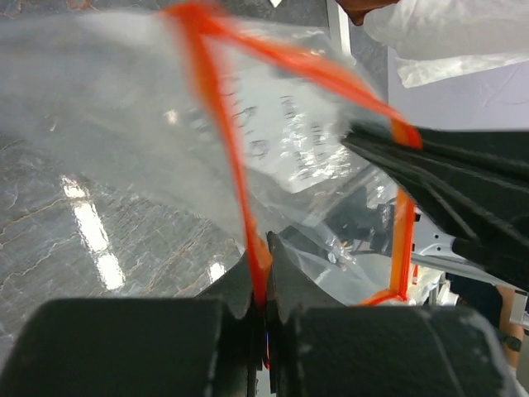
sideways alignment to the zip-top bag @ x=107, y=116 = Left: 134 millimetres
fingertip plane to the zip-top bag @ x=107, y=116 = 146 millimetres
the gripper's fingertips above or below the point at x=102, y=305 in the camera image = Above
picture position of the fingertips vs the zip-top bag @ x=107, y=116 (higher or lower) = Lower
